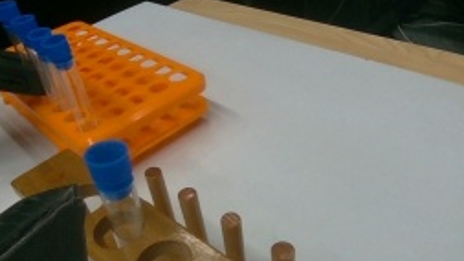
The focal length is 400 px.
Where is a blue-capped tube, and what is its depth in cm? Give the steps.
Location: (107, 155)
Edges: (101, 198), (134, 185)
Span in pixels = √((134 - 101)² + (198 - 185)²) = 35 px
Actual span ≈ 1.3 cm
Depth = focal length × actual span / span in pixels = 400 × 1.3 / 35 = 14.9 cm
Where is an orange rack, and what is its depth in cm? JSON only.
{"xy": [147, 102], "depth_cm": 32.3}
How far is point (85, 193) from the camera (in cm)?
19.9
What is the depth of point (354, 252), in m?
0.25
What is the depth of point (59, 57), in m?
0.26
